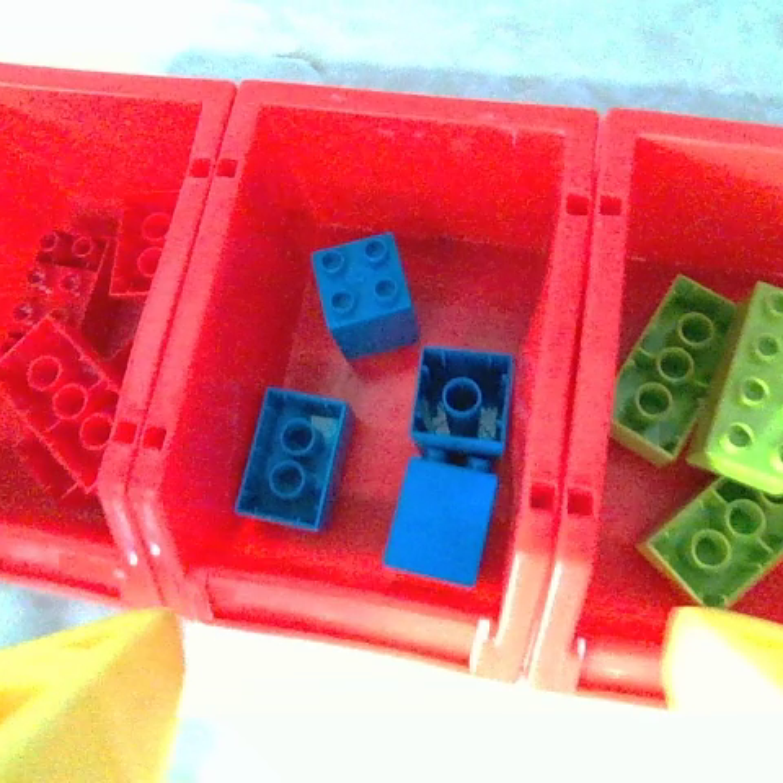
> From the camera's view, to catch the green lego at x=669, y=371 before it topples sideways into the blue brick at x=296, y=460, put the support on its left or right side?
left
> Suppose the green lego at x=669, y=371 stays put and the blue lego at x=364, y=292 gets nudged away from it. Seen from the camera, does the blue lego at x=364, y=292 slide left or right?
left
